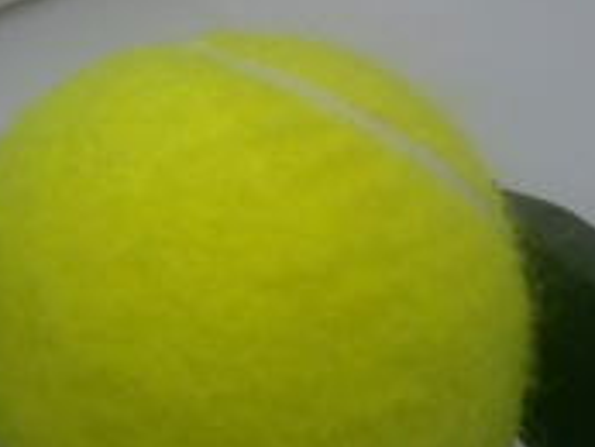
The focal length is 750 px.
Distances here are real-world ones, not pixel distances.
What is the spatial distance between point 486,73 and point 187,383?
0.774 feet

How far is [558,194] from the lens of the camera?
0.24m

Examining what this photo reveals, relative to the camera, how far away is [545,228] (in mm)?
90

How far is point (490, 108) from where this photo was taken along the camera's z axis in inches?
10.35

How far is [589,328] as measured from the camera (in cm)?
8.1

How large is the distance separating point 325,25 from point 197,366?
0.765ft

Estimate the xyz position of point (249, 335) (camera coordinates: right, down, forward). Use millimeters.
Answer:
(-4, 9, 62)

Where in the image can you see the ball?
(235, 321)

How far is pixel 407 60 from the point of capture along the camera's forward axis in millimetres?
273

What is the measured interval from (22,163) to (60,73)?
0.18 metres

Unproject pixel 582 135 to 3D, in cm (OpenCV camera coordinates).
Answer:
(9.0, -2.9, 26.2)

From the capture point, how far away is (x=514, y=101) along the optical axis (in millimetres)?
268

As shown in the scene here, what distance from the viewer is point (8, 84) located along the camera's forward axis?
230 millimetres

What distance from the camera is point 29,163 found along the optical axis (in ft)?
0.23

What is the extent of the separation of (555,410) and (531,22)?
24.1 cm
